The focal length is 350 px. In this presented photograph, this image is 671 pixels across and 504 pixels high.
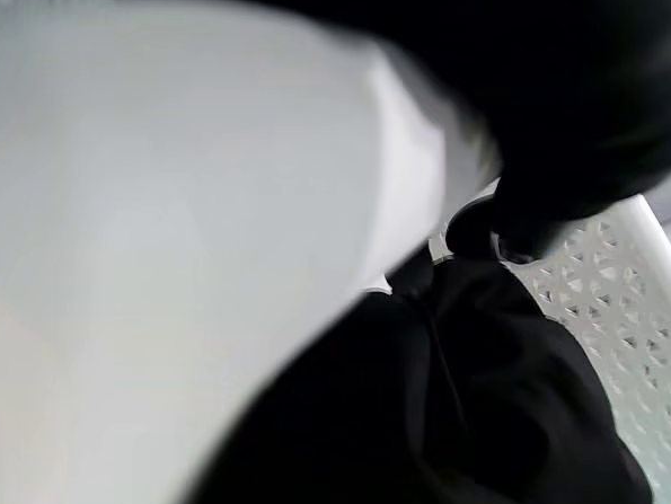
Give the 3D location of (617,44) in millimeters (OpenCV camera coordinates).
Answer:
(36, -26, 45)

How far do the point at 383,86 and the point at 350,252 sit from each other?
39 millimetres

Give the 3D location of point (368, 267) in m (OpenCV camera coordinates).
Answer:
(0.008, 0.004, 0.090)

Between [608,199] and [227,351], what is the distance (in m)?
0.10

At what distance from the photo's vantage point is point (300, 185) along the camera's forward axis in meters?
0.09

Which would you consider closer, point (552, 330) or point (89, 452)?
point (89, 452)

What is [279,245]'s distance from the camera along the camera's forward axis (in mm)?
94

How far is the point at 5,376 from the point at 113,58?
76mm

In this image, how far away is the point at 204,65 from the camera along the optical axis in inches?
3.27

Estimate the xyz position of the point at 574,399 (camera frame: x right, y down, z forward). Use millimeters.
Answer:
(84, 52, 121)

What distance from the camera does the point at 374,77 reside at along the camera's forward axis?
0.251 feet

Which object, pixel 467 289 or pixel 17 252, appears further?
pixel 467 289

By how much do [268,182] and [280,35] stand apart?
0.03m

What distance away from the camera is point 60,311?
0.08 meters

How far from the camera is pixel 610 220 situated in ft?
0.57

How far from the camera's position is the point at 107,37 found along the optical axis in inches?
3.36

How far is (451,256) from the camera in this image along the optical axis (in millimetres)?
154

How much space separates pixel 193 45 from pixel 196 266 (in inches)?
2.03

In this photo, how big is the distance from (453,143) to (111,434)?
0.11 meters

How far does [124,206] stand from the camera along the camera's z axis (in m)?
0.09
